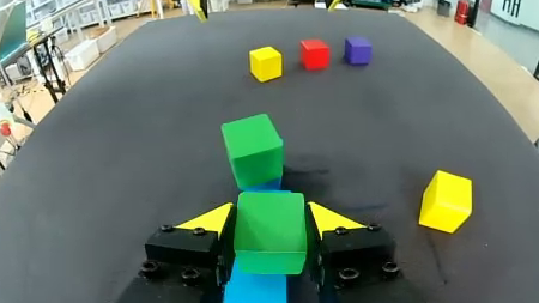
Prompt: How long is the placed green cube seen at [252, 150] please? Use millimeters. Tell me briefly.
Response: I'd guess 42mm.

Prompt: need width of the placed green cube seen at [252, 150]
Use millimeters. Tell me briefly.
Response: Something like 30mm.

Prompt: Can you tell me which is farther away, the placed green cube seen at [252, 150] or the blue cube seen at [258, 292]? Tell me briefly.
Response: The placed green cube is further away.

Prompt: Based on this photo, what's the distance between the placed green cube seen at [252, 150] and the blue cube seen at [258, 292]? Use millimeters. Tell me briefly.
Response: About 76mm.

